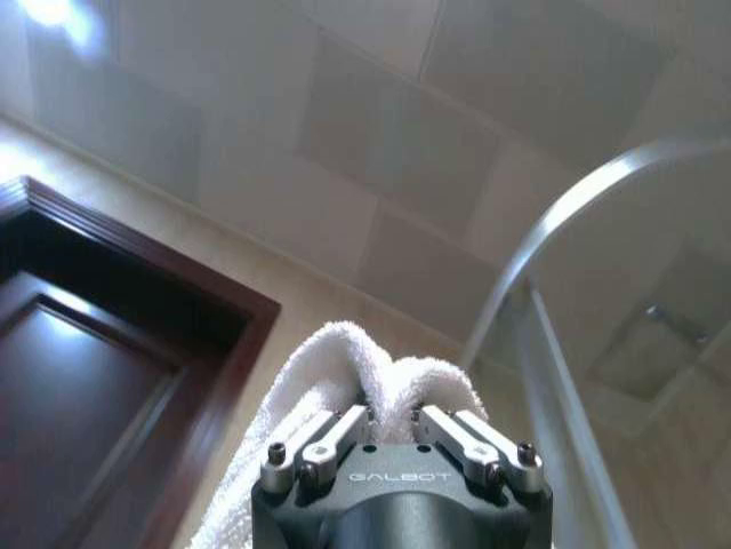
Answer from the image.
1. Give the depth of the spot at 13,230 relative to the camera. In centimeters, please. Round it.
about 102 cm
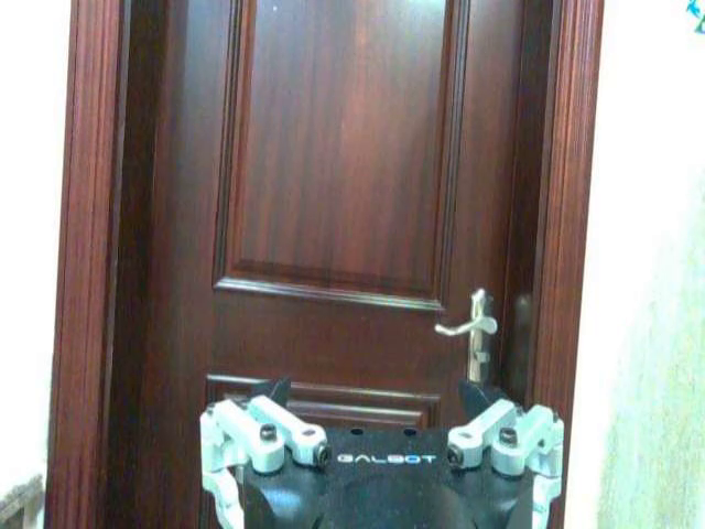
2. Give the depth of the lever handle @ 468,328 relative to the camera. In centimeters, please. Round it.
about 66 cm
